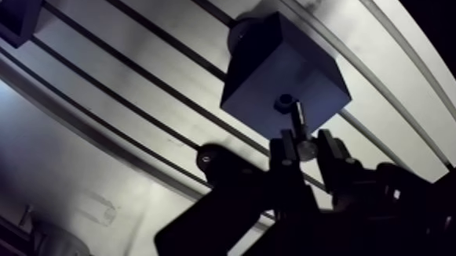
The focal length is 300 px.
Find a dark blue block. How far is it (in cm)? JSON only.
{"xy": [280, 66], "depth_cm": 21.2}
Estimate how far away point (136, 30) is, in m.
0.271
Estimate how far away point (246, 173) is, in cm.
12.9
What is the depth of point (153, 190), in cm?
39.5
